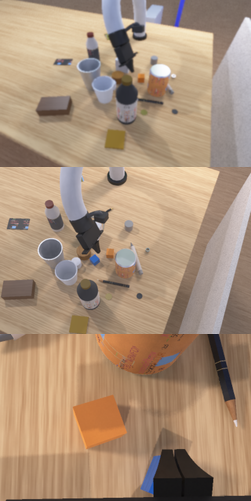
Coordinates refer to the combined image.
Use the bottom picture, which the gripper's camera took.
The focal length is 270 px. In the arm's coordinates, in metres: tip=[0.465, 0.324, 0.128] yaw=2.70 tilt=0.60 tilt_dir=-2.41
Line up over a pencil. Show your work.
Pencil: at (222, 369)
Where the gripper would land if it went straight down: (145, 459)
Offset right in the picture ≈ 0.064 m
Offset up in the picture ≈ 0.075 m
Picture right, in the arm's axes = (cos(yaw), sin(yaw)) = (cos(2.70), sin(2.70)) = (-0.904, 0.427)
Picture up, in the arm's axes = (-sin(yaw), cos(yaw)) = (-0.427, -0.904)
Move = offset right × picture right + offset up × picture up = 0.064 × (-0.904, 0.427) + 0.075 × (-0.427, -0.904) = (-0.090, -0.040) m
New position = tip + move = (0.465, 0.324) + (-0.090, -0.040) = (0.375, 0.284) m
Distance to move = √((-0.090)² + (-0.040)²) = 0.098 m
Lined up before moving (within 0.02 m)? 0.098 ≥ 0.02, so no
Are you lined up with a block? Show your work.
Block: at (99, 421)
Where the gripper would land if it went straight down: (145, 459)
Offset right in the picture ≈ -0.038 m
Offset up in the picture ≈ 0.025 m
Picture right, in the arm's axes = (cos(yaw), sin(yaw)) = (cos(2.70), sin(2.70)) = (-0.904, 0.427)
Picture up, in the arm's axes = (-sin(yaw), cos(yaw)) = (-0.427, -0.904)
Move = offset right × picture right + offset up × picture up = -0.038 × (-0.904, 0.427) + 0.025 × (-0.427, -0.904) = (0.024, -0.039) m
New position = tip + move = (0.465, 0.324) + (0.024, -0.039) = (0.489, 0.285) m
Distance to move = √(0.024² + (-0.039)²) = 0.046 m
Lined up (within 0.02 m)? 0.046 ≥ 0.02, so no
